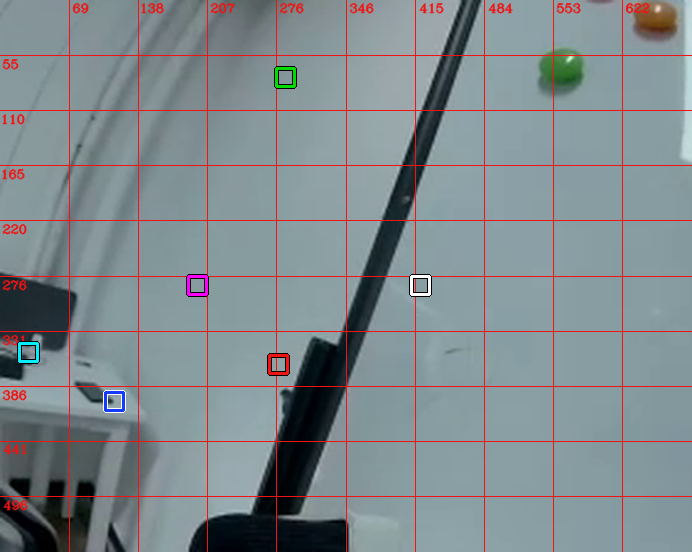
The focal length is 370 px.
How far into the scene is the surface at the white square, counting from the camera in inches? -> 9.4
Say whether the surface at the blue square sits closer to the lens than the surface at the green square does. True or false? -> True.
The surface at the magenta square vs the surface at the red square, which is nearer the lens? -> surface at the red square
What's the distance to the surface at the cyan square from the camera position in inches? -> 41.6
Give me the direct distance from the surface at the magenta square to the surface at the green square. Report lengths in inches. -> 31.4
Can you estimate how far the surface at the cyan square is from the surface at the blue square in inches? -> 17.8
